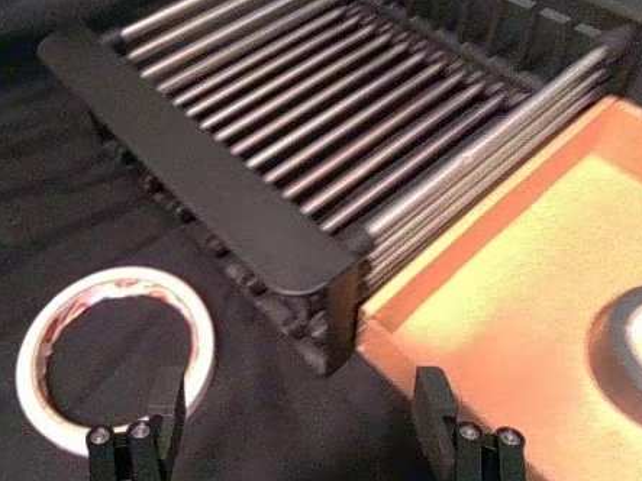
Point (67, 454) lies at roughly 24.6 centimetres from the camera.
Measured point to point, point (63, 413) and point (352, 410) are 13.2 centimetres apart.
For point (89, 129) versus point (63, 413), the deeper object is point (89, 129).
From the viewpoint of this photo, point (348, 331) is 25.2 centimetres away.
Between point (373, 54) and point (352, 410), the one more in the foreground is point (352, 410).
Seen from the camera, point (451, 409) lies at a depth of 16.8 centimetres.
